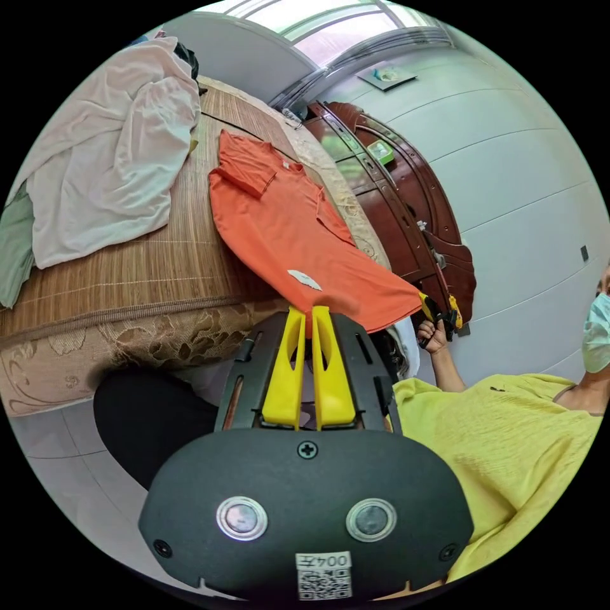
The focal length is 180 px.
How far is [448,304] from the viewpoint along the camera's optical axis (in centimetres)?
90.0

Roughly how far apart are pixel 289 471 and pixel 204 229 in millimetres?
367

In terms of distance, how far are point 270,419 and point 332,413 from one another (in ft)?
0.079

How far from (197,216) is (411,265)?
41.95 inches

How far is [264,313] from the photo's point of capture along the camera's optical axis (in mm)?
331

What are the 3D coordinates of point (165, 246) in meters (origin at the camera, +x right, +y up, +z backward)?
(-0.225, 0.102, -0.220)

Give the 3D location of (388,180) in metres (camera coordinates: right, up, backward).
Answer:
(0.546, 0.878, -0.947)

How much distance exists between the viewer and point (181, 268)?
0.233 metres

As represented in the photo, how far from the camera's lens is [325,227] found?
657 mm

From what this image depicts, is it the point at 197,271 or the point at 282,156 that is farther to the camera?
the point at 282,156

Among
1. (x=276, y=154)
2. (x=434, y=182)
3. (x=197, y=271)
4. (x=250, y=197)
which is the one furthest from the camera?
(x=434, y=182)

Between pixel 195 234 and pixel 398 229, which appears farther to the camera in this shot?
pixel 398 229

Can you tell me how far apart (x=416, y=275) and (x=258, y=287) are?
0.961 metres

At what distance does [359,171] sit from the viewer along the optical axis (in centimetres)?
99.2

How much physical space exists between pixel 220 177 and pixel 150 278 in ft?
1.047

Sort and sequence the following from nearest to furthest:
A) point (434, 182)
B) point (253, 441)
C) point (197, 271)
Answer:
point (253, 441)
point (197, 271)
point (434, 182)

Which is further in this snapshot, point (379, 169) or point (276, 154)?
point (379, 169)

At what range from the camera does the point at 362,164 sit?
3.230 ft

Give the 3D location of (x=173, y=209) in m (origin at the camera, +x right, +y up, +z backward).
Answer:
(-0.246, 0.186, -0.240)

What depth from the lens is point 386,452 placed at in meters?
0.044

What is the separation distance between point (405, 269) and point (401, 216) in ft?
1.143

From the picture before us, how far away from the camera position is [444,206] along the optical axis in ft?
2.899

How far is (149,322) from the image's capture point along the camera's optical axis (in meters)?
0.183
